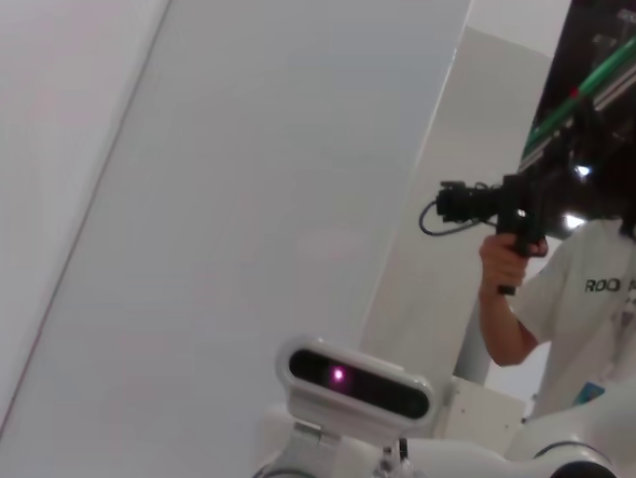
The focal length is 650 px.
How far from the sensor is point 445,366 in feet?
6.228

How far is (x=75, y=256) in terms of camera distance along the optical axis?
2.865ft

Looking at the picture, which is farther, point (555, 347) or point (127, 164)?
point (555, 347)

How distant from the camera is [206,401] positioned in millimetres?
853

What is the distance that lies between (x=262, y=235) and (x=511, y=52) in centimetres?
140.4

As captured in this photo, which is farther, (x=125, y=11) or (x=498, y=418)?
(x=498, y=418)

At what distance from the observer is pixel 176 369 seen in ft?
2.815

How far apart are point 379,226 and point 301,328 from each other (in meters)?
0.172

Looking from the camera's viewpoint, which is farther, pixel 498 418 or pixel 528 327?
pixel 498 418

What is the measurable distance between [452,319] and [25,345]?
1321 mm

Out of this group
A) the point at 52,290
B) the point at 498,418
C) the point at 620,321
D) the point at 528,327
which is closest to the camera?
the point at 52,290

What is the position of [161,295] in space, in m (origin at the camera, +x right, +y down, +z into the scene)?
(-0.207, 0.074, 0.869)

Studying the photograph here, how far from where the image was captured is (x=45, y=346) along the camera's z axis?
2.827ft

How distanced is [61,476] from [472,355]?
185.2 centimetres

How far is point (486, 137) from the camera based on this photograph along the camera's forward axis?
195.2 centimetres

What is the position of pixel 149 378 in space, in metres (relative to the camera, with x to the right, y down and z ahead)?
(-0.219, 0.181, 0.857)

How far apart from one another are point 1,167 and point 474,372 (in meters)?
2.091

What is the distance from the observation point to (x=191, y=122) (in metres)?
0.893

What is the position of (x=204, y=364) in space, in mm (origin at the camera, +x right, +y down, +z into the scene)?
(-149, 164, 859)

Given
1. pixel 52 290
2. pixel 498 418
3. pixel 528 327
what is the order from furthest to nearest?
pixel 498 418 → pixel 528 327 → pixel 52 290

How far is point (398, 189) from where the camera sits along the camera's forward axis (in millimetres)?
880

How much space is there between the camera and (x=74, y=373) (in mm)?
858

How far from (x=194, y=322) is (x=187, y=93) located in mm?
309
